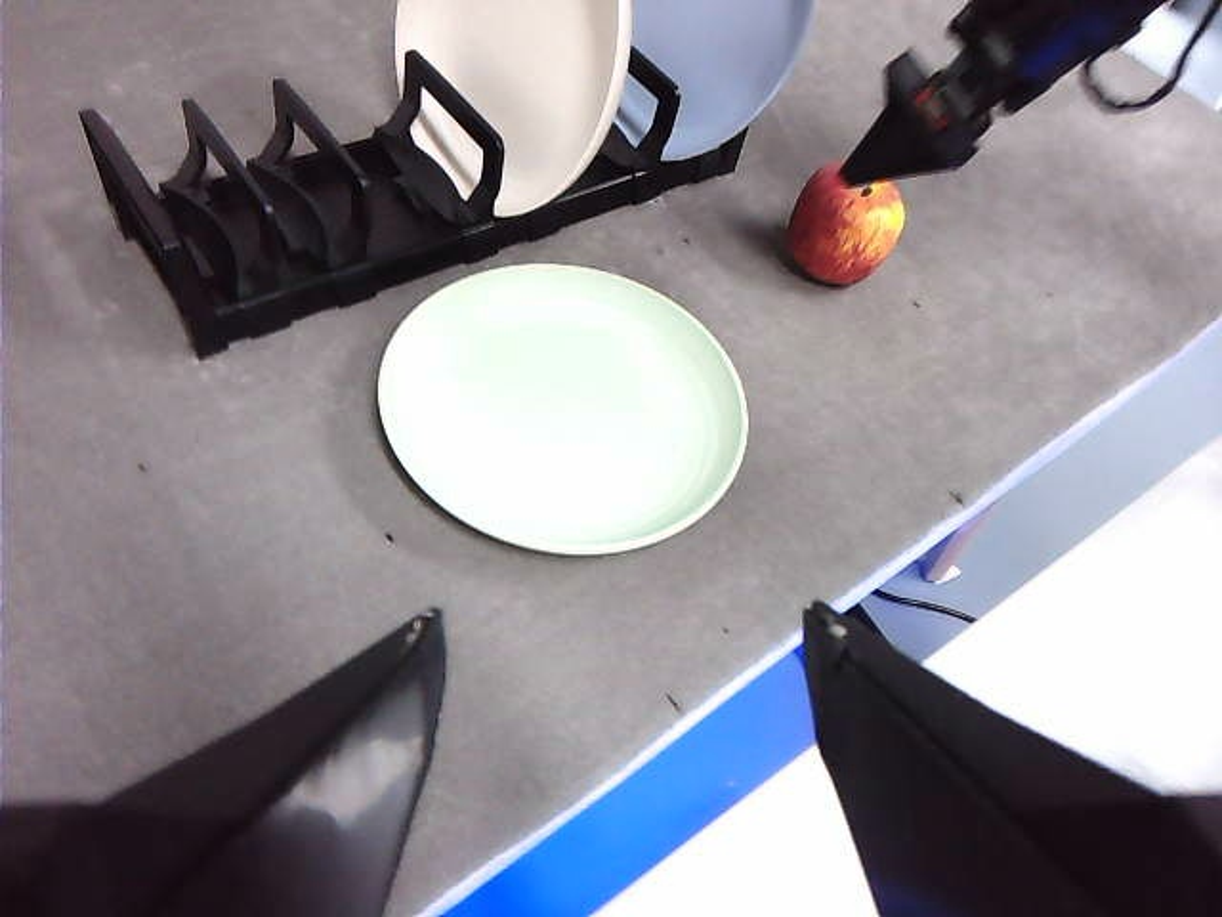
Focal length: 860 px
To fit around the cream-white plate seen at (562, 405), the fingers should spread 20.0 cm.
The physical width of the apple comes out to 6.9 cm.
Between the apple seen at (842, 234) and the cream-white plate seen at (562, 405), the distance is 22.3 cm.
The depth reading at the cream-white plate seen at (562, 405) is 49.0 cm.
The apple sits 56.2 cm from the camera.
